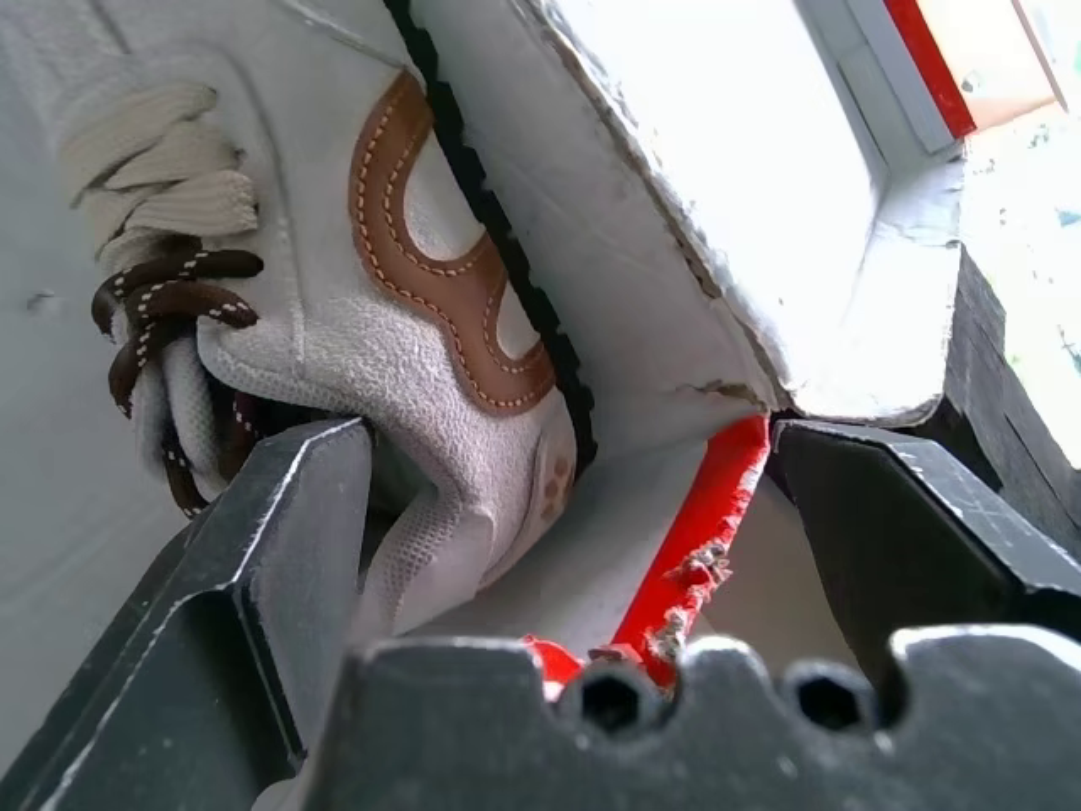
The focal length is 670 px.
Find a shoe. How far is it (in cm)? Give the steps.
Pixel: (298, 261)
Opposite edges: (111, 365), (458, 186)
Span in the image = √((458 - 111)² + (365 - 186)²) = 390 px
Physical span ≈ 6.1 cm
Distance from the camera = focal length × physical span / span in the image = 670 × 6.1 / 390 = 10.5 cm
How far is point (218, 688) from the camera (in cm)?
6.1
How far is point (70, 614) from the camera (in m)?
0.129
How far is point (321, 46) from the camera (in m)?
0.104
